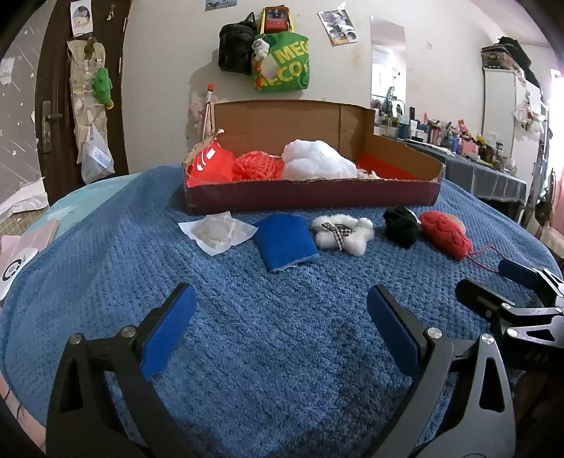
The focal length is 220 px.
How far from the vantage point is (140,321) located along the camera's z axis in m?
0.110

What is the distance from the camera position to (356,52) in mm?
1027

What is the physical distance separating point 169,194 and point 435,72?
1951mm

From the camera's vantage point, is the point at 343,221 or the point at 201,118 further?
the point at 201,118

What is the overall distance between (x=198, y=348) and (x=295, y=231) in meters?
0.127

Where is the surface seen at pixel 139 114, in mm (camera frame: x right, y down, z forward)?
(-969, -762, 1132)

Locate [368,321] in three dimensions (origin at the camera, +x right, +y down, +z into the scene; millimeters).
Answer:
(56, 61, 120)

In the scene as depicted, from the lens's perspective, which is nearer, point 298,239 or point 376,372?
point 376,372

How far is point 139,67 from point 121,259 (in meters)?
1.595

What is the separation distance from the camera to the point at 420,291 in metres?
0.137

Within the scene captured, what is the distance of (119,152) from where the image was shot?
1.153 metres

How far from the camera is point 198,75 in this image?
3.488 feet

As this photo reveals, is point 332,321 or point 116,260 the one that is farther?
point 116,260

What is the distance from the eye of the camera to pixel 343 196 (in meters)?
0.248

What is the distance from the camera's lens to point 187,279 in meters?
0.149

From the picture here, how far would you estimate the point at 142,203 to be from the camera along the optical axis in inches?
10.63

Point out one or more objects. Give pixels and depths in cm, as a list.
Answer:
- folded blue cloth [286,241]: 18.4 cm
- blanket [247,352]: 10.2 cm
- white fluffy toy [342,233]: 18.8 cm
- cardboard box [310,196]: 24.2 cm
- white tissue [217,233]: 20.0 cm
- red knit pouch [446,238]: 17.3 cm

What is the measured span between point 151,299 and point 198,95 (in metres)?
1.392
